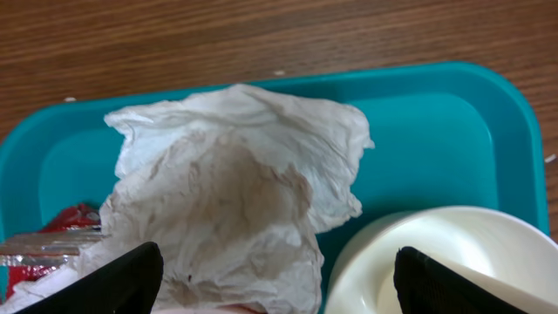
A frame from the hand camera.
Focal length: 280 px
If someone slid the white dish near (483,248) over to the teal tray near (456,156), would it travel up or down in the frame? Up
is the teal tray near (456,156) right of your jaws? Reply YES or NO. YES
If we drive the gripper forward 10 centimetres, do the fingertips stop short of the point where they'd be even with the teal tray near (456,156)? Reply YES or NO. NO
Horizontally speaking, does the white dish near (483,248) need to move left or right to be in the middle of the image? Left
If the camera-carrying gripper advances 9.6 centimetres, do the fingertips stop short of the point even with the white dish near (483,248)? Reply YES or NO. NO
